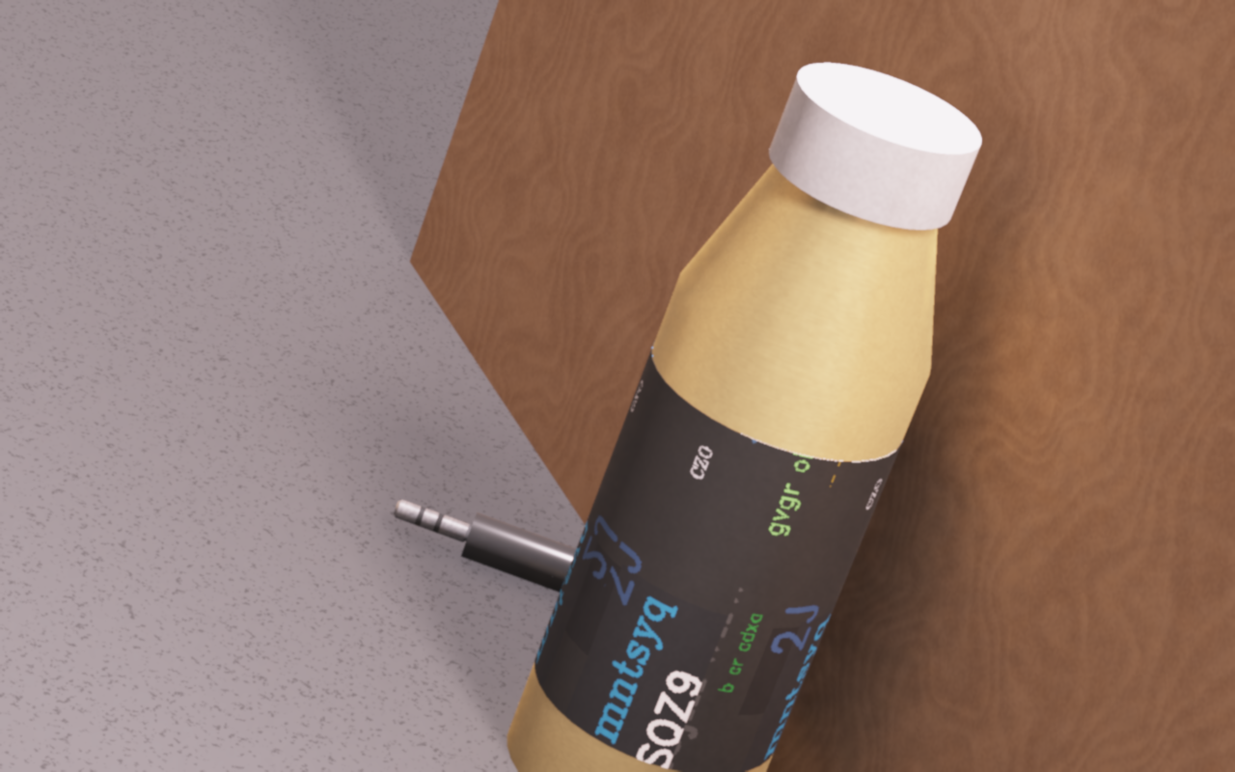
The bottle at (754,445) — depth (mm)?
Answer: 563
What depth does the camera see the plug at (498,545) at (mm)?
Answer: 656
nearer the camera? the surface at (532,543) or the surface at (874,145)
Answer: surface at (874,145)
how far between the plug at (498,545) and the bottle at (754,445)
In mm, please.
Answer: 104
